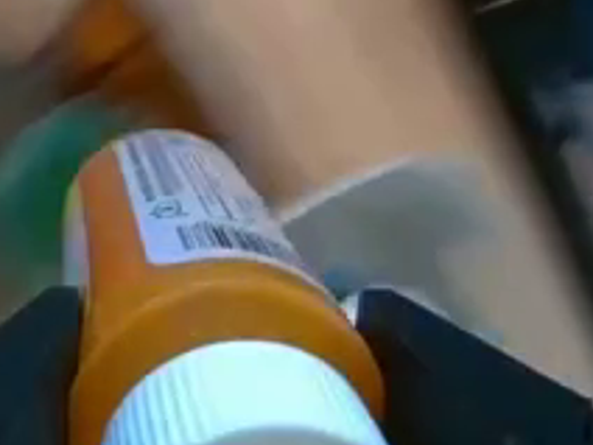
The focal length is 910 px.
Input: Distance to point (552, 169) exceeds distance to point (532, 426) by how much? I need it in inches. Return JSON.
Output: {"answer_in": 12.9}
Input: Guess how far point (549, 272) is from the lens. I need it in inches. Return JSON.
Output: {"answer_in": 15.8}
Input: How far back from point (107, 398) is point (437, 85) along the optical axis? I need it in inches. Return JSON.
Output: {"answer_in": 11.7}
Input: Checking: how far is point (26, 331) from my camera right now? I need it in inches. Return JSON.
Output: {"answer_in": 3.5}
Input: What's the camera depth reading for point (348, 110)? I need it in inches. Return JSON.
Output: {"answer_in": 14.4}
